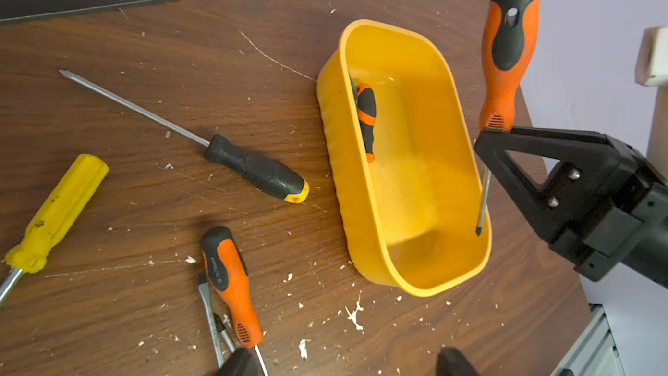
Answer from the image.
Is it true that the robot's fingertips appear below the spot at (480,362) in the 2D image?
no
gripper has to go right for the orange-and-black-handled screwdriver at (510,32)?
yes
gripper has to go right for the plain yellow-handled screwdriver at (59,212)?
no
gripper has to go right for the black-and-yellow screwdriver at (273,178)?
no
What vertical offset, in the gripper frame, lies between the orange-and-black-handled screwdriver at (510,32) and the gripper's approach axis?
up: 68 mm
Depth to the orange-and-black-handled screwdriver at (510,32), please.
~201 mm
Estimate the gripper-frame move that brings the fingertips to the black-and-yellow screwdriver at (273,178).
left: 57 mm; down: 39 mm; forward: 171 mm
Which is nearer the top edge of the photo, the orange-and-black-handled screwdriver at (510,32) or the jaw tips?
the orange-and-black-handled screwdriver at (510,32)
